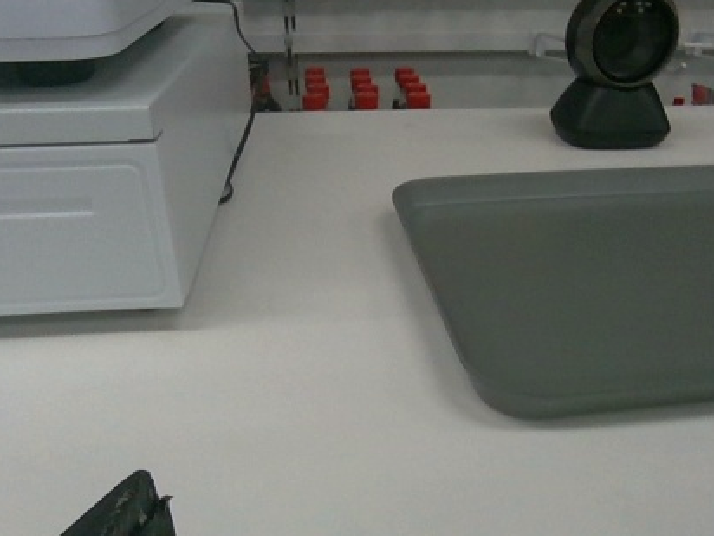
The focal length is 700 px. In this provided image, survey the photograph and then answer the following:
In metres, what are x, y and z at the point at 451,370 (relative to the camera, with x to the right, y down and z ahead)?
(0.043, 0.048, 0.320)

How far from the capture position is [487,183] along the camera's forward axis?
0.499 m

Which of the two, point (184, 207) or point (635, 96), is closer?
point (184, 207)

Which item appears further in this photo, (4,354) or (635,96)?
(635,96)

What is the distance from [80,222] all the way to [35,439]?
0.328 ft

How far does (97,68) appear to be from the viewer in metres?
0.369

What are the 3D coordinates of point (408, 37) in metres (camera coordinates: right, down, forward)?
(0.084, -0.386, 1.199)

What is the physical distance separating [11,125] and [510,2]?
1030 mm

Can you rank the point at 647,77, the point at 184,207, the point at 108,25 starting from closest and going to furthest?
the point at 108,25, the point at 184,207, the point at 647,77

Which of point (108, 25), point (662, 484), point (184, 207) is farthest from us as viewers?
point (184, 207)

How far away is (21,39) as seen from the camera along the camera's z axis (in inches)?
11.64

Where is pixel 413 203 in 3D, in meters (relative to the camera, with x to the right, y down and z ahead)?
(0.038, -0.044, 0.488)

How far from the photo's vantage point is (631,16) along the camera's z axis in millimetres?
608

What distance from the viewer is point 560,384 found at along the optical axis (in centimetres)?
30.5

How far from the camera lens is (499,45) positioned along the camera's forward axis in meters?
1.204

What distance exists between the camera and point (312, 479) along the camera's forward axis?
0.842 feet

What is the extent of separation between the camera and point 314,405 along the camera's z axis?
299 millimetres

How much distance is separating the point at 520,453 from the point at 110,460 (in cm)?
16.1

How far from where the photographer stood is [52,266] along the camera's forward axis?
13.12 inches

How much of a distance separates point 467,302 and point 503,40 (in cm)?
93.8

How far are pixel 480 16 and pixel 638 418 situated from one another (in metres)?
1.024

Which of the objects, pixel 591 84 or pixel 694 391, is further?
pixel 591 84

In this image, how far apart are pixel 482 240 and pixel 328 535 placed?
0.836 ft
